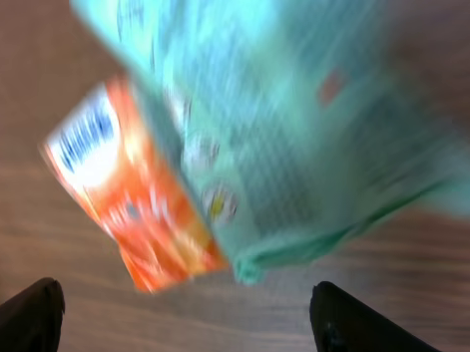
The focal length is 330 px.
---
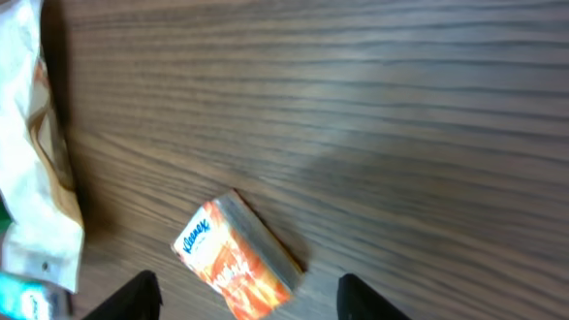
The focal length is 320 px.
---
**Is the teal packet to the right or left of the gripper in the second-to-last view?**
right

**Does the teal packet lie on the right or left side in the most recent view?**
left

